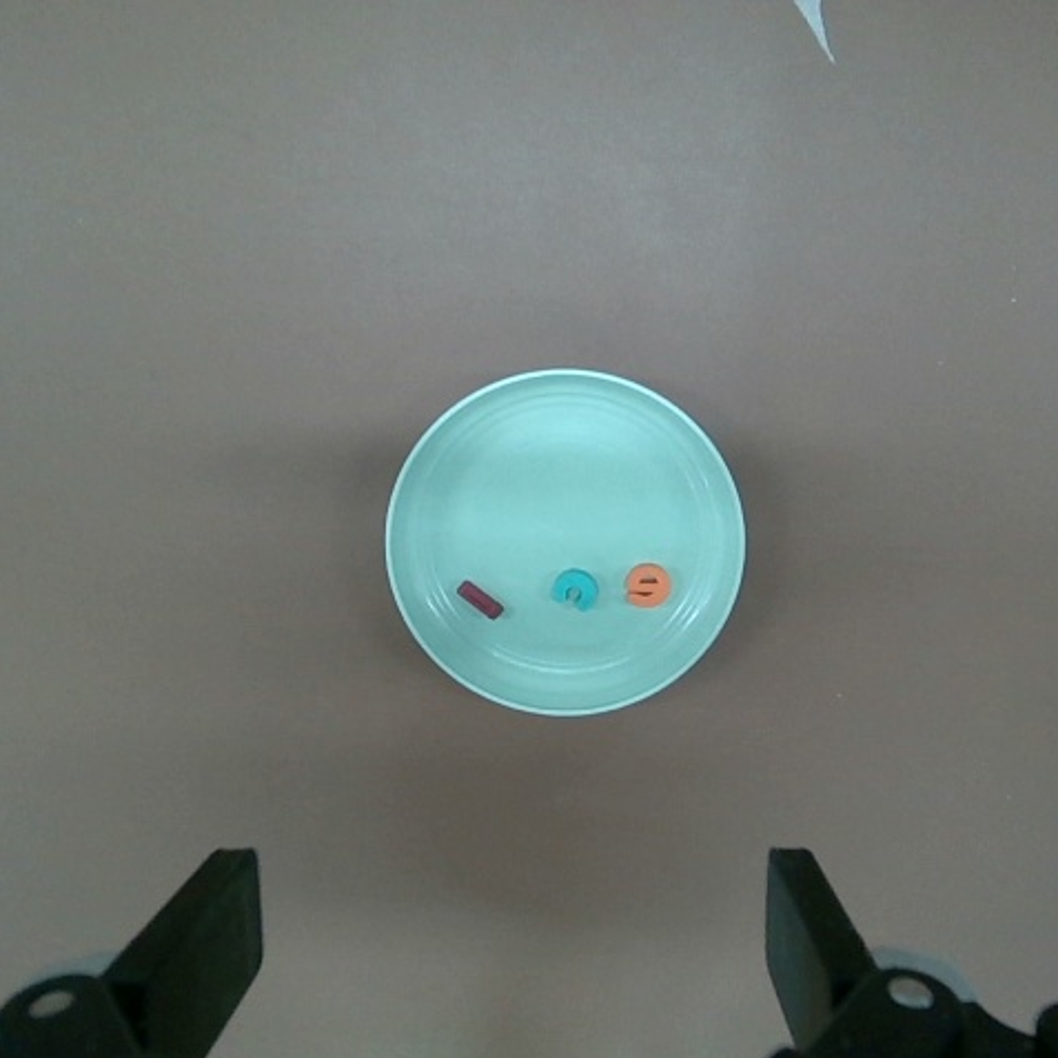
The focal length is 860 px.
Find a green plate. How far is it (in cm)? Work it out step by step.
Location: (555, 471)
Opposite edges: (387, 543), (744, 543)
Span in pixels = 744 - 387 = 357 px
Real span: about 19.6 cm
Depth = focal length * real span / span in pixels = 860 * 19.6 / 357 = 47.2 cm
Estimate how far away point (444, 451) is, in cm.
46.8
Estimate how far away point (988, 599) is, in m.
0.51
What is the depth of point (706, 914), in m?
0.56
